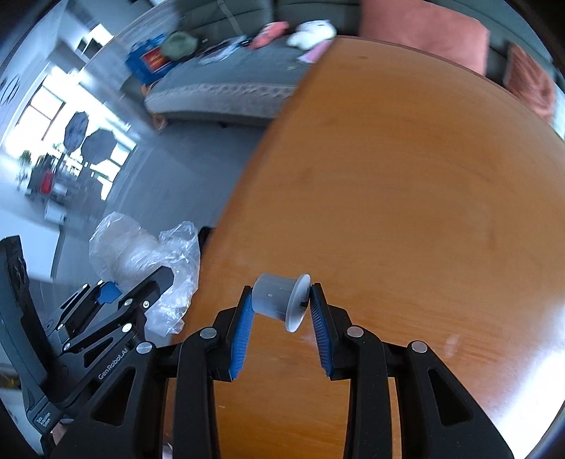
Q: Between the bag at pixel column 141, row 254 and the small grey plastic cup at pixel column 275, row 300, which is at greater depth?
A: the bag
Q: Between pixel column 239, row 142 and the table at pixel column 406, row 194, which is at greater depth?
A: pixel column 239, row 142
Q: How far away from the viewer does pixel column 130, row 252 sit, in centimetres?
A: 12.8 centimetres
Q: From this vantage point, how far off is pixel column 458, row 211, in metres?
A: 0.164 metres
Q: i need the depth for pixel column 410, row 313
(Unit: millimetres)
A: 158 millimetres
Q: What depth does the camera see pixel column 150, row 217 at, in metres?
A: 1.242 metres
